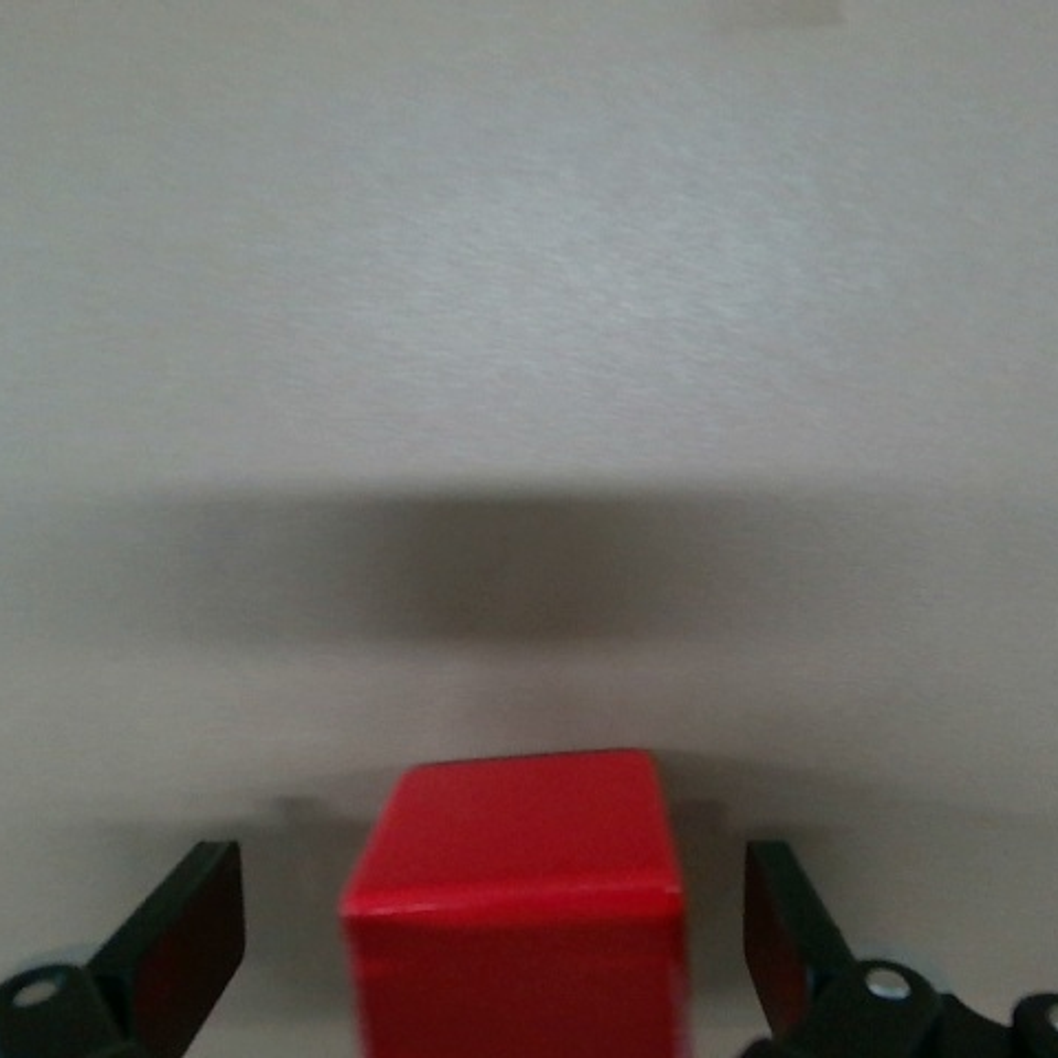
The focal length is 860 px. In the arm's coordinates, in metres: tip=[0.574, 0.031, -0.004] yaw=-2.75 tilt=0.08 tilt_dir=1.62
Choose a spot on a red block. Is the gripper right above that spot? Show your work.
Red block: pixel (516, 904)
Where the gripper would land: (495, 861)
Error right in the picture ~ 0.007 m
Error up in the picture ~ 0.019 m (measured in the arm's xy plane; from this camera angle, the point appears below the landing spot)
Picture right, in the arm's axes = (cos(yaw), sin(yaw)) = (cos(-2.75), sin(-2.75)) = (-0.924, -0.382)
Picture up, in the arm's axes = (-sin(yaw), cos(yaw)) = (0.382, -0.924)
Move = error right * picture right + error up * picture up = 0.007 * (-0.924, -0.382) + 0.019 * (0.382, -0.924) = (0.001, -0.020) m
Goal = tip + move = (0.574, 0.031) + (0.001, -0.020) = (0.575, 0.011) m
Distance to move = sqrt(0.001**2 + (-0.020)**2) = 0.02002 m
Lined up (within 0.02 m)? 0.02002 >= 0.02, so no
